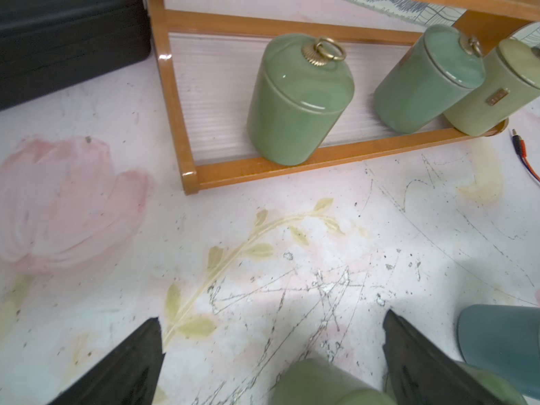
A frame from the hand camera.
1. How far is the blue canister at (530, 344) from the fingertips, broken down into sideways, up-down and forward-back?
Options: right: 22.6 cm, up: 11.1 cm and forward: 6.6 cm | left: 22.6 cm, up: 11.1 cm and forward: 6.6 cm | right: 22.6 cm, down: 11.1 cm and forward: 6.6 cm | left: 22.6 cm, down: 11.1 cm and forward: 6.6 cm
right: 22.6 cm, down: 11.1 cm and forward: 6.6 cm
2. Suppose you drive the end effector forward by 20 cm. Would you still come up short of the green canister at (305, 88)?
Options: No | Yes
No
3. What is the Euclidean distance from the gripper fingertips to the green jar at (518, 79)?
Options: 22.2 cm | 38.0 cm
38.0 cm
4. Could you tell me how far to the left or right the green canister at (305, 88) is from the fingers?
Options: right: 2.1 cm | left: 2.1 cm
right: 2.1 cm
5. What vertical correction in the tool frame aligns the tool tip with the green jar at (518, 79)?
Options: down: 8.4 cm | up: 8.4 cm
up: 8.4 cm
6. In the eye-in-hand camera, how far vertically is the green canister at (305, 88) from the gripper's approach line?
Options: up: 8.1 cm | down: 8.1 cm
up: 8.1 cm
